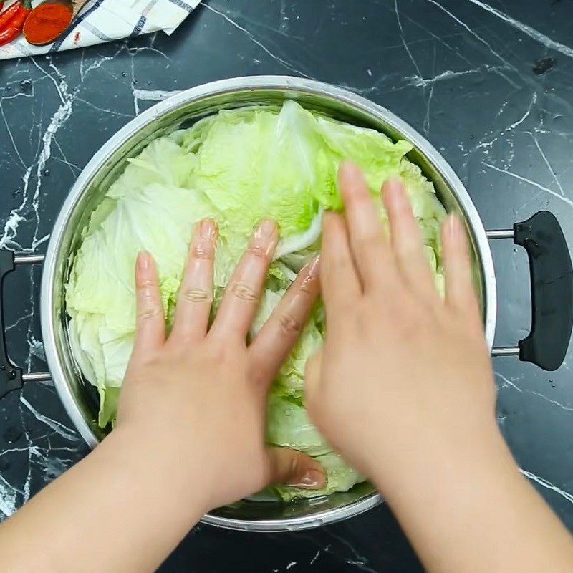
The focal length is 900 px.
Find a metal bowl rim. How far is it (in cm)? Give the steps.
Pixel: (223, 89)
Endpoints: (54, 383), (427, 143)
Size in the image = sqrt((427 - 54)^2 + (383 - 143)^2) = 444 px
Real size: about 27.2 cm
Depth = focal length * real size / size in the image = 900 * 27.2 / 444 = 55.1 cm
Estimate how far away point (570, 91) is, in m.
0.691
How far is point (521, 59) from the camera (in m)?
0.693
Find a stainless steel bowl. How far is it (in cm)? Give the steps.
Pixel: (187, 115)
Endpoints: (94, 445), (334, 87)
Size in the image = sqrt((334 - 94)^2 + (445 - 87)^2) = 431 px
Real size: about 26.8 cm
Depth = focal length * real size / size in the image = 900 * 26.8 / 431 = 56.0 cm
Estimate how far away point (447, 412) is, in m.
0.458
